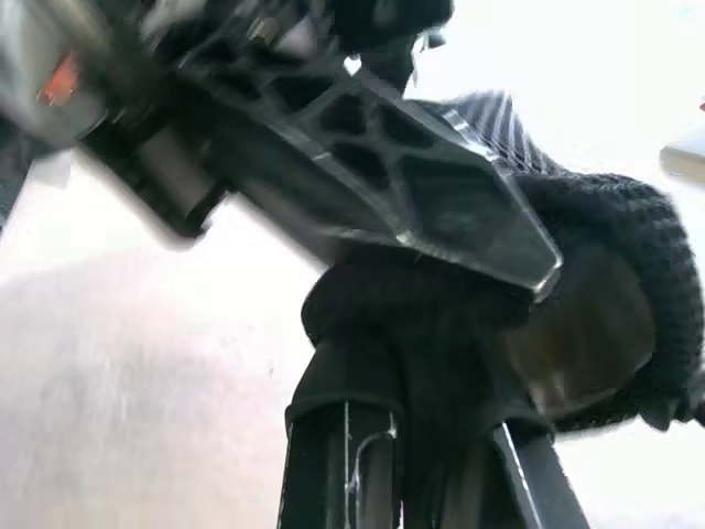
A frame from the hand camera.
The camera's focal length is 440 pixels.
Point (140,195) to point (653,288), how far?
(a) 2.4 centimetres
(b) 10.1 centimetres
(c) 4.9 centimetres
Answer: b
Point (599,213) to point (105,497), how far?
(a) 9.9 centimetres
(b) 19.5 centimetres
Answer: b
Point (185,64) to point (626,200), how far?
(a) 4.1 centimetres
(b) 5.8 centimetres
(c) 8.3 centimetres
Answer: c
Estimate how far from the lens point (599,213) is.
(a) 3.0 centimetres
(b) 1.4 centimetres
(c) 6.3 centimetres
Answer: c
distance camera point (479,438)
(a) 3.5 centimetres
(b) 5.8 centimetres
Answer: b
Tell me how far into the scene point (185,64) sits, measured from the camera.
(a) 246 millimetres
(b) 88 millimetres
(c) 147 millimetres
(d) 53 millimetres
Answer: b
